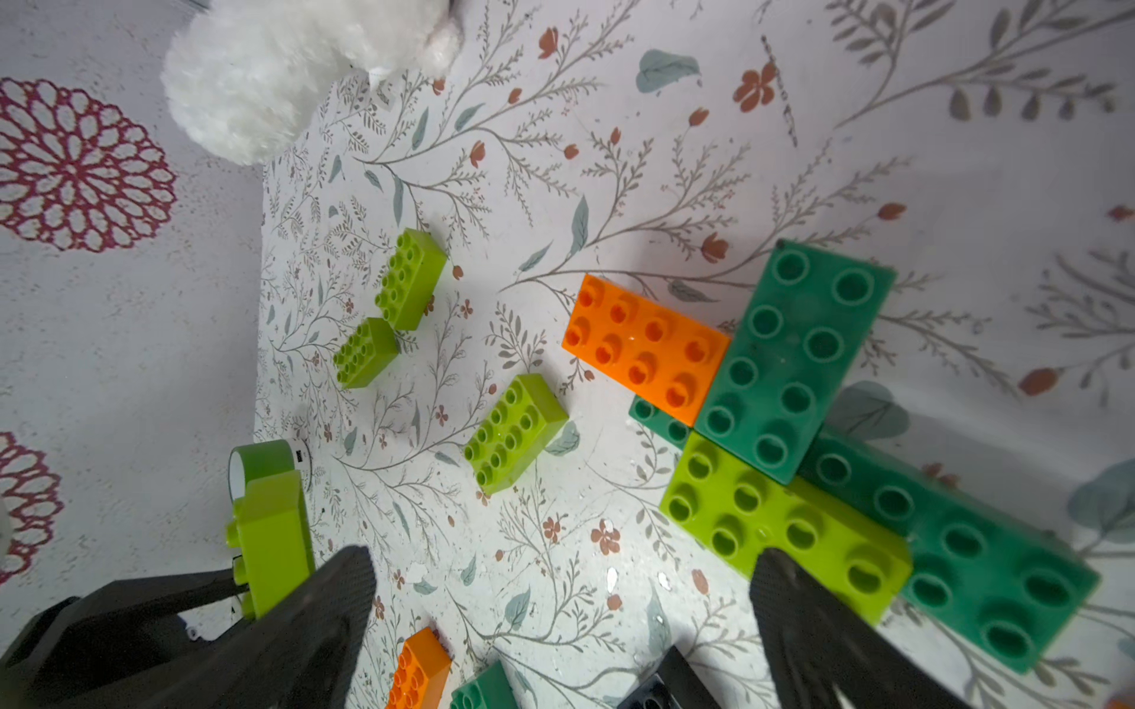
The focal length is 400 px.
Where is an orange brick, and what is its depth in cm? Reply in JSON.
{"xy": [660, 353], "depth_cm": 14.4}
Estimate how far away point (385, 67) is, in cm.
27.4
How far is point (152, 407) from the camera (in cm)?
52.5
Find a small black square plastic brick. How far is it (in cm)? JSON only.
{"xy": [671, 688], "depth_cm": 16.3}
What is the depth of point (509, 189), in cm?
24.7
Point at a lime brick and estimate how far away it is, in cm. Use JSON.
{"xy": [742, 513], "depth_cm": 12.2}
